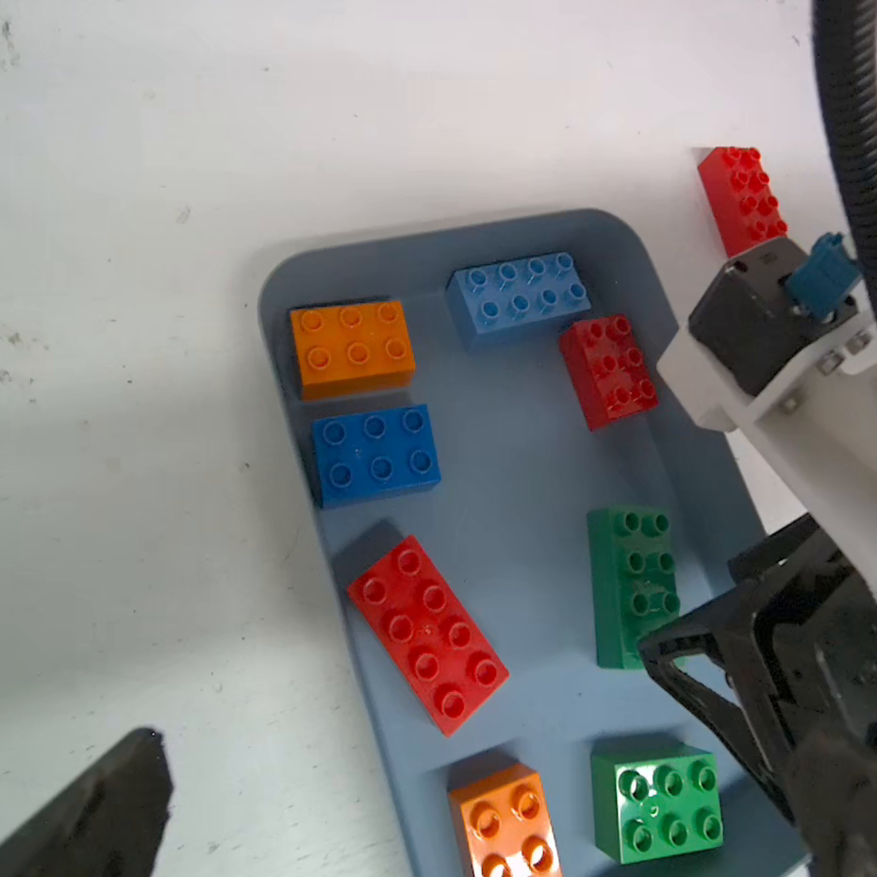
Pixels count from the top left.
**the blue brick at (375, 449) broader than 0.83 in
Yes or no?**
Yes.

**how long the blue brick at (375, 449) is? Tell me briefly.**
1.9 in, roughly.

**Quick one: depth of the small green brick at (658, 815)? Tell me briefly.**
The camera is 9.8 in from the small green brick at (658, 815).

